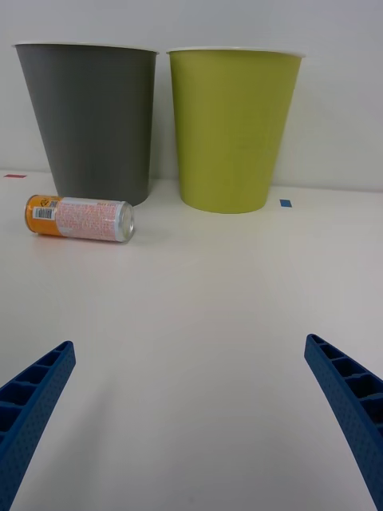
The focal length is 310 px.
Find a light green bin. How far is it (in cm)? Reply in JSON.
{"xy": [230, 121], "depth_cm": 43.9}
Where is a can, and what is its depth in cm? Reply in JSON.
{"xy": [65, 217], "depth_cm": 39.6}
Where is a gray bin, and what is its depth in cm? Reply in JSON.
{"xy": [95, 121], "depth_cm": 43.4}
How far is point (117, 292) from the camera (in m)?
0.324
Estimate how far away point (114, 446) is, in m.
0.190
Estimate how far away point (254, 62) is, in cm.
39.4
